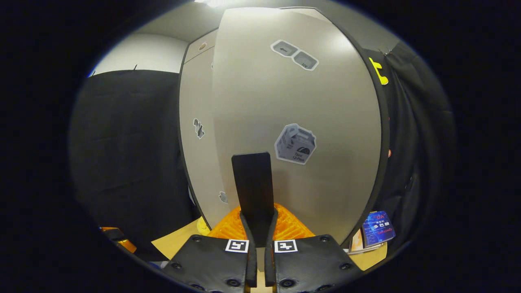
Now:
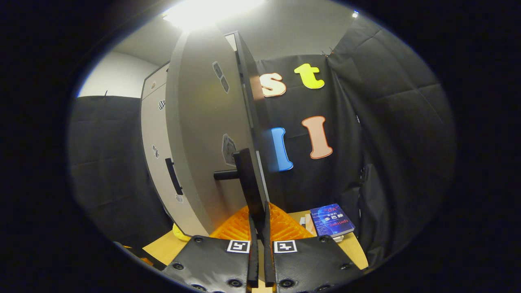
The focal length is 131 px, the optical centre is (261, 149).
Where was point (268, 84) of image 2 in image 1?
hidden
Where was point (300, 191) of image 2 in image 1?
hidden
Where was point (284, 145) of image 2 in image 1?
hidden
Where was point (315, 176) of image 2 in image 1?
hidden
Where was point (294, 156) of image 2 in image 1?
hidden
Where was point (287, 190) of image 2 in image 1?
hidden
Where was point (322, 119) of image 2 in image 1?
hidden
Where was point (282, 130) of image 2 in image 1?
hidden
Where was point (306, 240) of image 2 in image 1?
on the gripper
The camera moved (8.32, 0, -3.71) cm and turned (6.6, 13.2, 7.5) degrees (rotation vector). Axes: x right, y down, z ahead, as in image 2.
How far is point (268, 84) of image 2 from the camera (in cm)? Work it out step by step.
Same point in image 1: hidden, so can't triangulate
Estimated depth: about 79.1 cm
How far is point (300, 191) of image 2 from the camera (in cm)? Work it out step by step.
Same point in image 1: hidden, so can't triangulate
Estimated depth: about 85.7 cm
